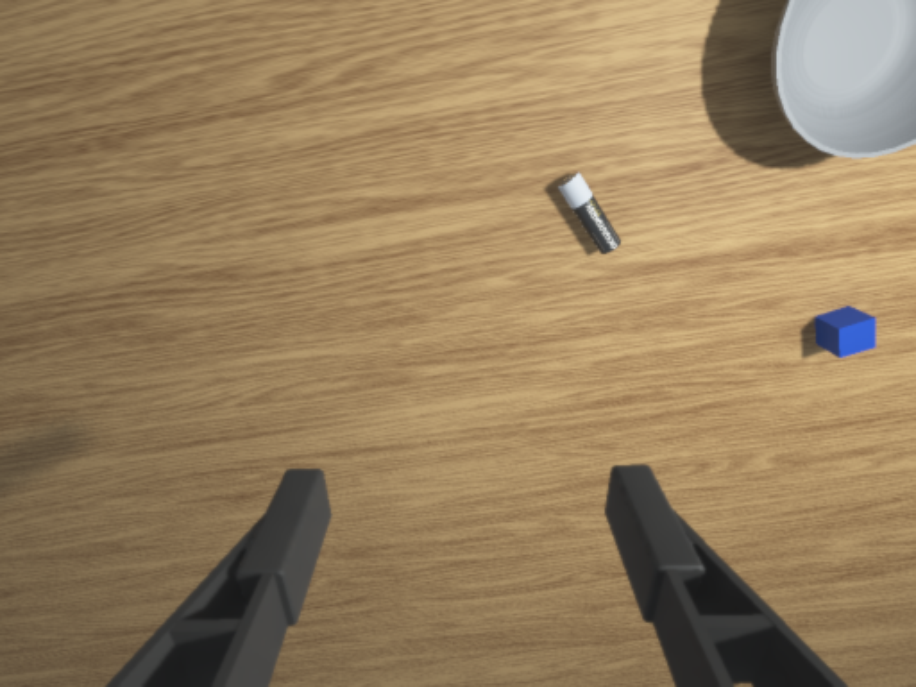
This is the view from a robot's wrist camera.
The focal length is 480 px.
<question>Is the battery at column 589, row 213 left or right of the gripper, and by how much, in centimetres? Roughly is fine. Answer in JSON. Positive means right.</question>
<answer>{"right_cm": 10}</answer>
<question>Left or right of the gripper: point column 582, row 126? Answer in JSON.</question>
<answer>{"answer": "right"}</answer>
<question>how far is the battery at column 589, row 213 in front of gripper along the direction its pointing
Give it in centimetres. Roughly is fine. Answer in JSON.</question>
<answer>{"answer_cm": 27}</answer>
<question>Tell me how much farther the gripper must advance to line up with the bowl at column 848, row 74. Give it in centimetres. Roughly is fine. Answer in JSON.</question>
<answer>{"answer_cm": 29}</answer>
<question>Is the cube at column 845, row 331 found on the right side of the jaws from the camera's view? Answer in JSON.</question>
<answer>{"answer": true}</answer>
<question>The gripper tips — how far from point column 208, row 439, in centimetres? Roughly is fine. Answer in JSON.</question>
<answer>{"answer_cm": 42}</answer>
